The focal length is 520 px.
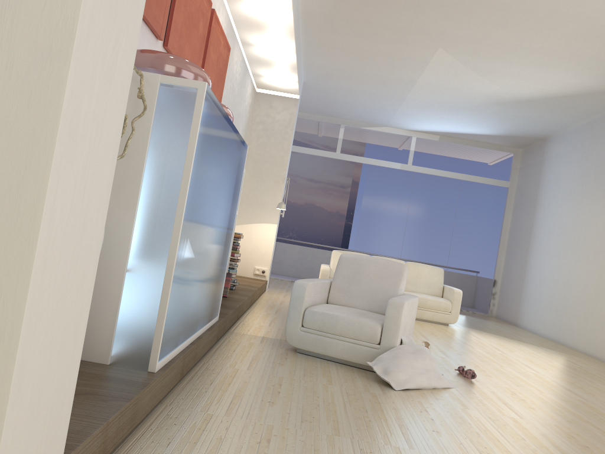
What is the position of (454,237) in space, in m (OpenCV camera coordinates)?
(3.21, 0.23, 11.07)

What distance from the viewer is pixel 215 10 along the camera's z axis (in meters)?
4.96

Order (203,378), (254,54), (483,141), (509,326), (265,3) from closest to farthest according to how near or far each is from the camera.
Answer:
(203,378) → (265,3) → (254,54) → (509,326) → (483,141)

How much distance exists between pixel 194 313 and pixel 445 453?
159 cm

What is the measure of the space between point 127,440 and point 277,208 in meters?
6.58

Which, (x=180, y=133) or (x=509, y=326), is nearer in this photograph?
(x=180, y=133)

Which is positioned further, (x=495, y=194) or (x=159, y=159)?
(x=495, y=194)

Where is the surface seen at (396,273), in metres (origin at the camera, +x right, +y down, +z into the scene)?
(0.82, 0.41, 4.60)

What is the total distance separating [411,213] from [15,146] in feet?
34.0

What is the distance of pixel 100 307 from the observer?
2.47 metres

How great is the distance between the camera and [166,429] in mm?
2237

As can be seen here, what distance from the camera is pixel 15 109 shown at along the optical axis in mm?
1155

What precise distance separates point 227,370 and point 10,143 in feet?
7.98

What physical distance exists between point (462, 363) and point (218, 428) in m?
3.29

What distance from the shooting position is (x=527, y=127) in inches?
371

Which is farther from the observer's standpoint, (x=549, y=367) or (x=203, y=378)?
(x=549, y=367)

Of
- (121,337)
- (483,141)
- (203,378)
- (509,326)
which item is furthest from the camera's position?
(483,141)

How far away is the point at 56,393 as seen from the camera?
1.36 meters

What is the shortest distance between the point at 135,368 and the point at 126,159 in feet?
3.24

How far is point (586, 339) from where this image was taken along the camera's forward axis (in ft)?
24.3

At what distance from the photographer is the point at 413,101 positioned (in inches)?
356

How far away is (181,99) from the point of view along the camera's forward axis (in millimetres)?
2500

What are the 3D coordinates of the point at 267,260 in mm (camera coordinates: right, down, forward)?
(-562, 543, 8519)
